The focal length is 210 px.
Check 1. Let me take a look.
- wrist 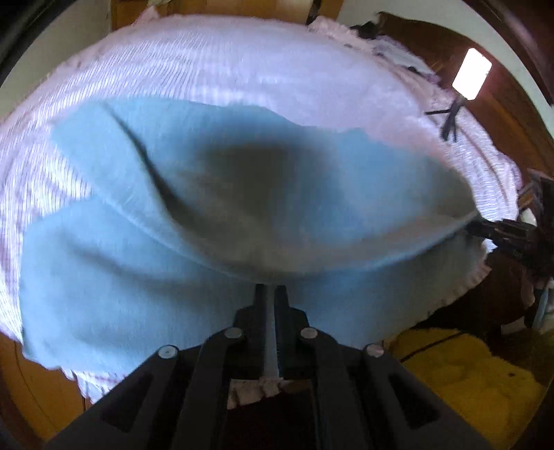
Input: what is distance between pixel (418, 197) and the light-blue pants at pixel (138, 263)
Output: Around 28.2 cm
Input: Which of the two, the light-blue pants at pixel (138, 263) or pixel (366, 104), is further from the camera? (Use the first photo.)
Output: Pixel (366, 104)
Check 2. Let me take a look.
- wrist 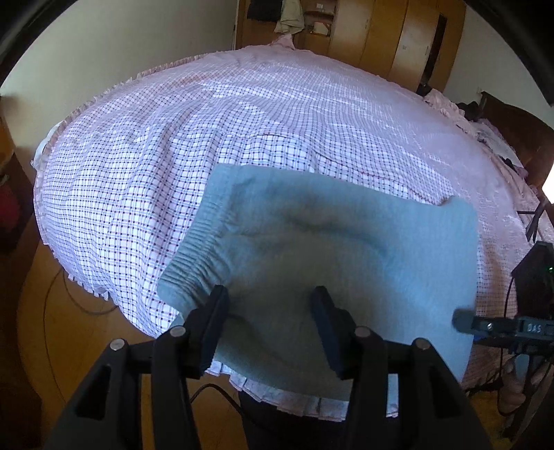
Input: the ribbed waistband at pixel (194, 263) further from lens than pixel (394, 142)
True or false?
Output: False
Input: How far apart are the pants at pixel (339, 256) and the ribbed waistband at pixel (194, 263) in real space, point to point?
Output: Around 10.5 cm
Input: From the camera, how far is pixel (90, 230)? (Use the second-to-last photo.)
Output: Around 12.8 cm
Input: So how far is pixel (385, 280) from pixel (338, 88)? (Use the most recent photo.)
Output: Around 46.9 cm
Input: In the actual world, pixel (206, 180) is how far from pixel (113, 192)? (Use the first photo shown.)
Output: Around 8.1 cm
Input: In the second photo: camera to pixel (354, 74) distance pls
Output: Around 70.1 cm
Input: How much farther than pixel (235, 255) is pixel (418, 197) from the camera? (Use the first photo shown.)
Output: Around 6.5 cm
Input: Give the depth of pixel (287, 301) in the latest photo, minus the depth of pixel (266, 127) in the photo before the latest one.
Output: -5.5 cm
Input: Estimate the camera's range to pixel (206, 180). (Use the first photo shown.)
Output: Around 15.7 cm
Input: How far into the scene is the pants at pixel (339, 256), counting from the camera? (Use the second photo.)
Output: Around 15.4 cm
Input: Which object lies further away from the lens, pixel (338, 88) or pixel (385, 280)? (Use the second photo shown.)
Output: Pixel (338, 88)
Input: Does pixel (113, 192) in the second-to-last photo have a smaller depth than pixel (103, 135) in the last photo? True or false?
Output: True
